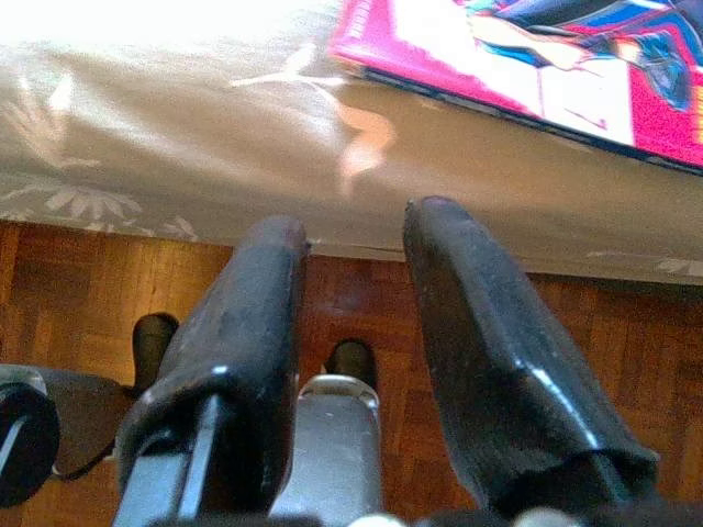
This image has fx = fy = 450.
**Question:** Is point (328, 284) further away from the camera than the book at pixel (549, 54)? Write 1 for yes and 0 for no.
**Answer:** 1

**Question:** please estimate depth for point (517, 466)
(Unit: centimeters)
**Answer:** 6.1 centimeters.

**Question:** The book at pixel (549, 54) and point (517, 466): distance (centimeters)?
**Answer:** 23.5 centimeters.

**Question:** the depth at point (146, 164) (centimeters)?
**Answer:** 27.6 centimeters.

**Question:** what depth is point (503, 130) at
(Unit: centimeters)
**Answer:** 24.0 centimeters.

**Question:** What's the depth of point (439, 58) in this frame (centimeters)?
**Answer:** 23.4 centimeters.

**Question:** What distance separates point (472, 232) from the camera (centimeters)?
**Answer:** 7.6 centimeters.

**Question:** How far off is point (281, 186) from whoever took this picture (centimeters)?
**Answer:** 27.5 centimeters.

